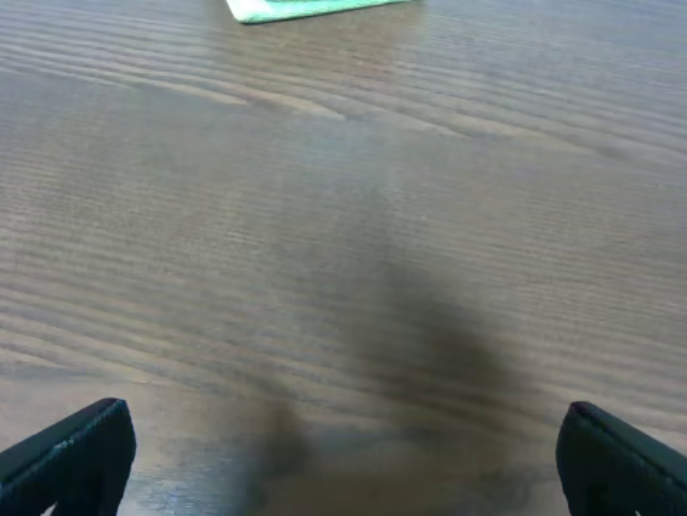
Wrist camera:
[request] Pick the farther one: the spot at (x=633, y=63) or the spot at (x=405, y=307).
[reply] The spot at (x=633, y=63).
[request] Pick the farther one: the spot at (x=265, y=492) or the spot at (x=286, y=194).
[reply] The spot at (x=286, y=194).
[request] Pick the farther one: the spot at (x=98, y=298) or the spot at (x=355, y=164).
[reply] The spot at (x=355, y=164).
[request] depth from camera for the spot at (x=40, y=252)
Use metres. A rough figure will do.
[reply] 0.22 metres.
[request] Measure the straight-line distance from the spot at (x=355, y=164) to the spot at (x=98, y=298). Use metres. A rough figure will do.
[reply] 0.15 metres.
